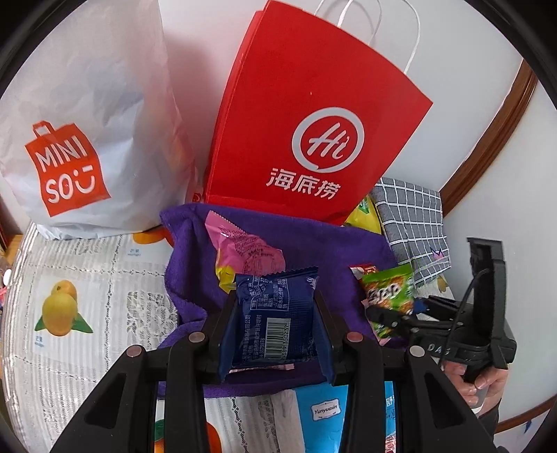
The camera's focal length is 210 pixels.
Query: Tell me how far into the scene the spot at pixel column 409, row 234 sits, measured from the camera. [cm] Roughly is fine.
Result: 39cm.
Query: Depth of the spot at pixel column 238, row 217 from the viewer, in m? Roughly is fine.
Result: About 0.26m from the camera.
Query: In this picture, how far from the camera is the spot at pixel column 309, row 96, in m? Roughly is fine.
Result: The camera is 0.16m from the spot at pixel column 309, row 96.
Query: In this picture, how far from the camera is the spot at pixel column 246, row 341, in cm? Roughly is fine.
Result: The spot at pixel column 246, row 341 sits about 10cm away.
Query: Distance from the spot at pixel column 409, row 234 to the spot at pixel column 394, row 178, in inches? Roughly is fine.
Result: Around 6in.
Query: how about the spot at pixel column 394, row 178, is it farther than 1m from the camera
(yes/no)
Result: No.
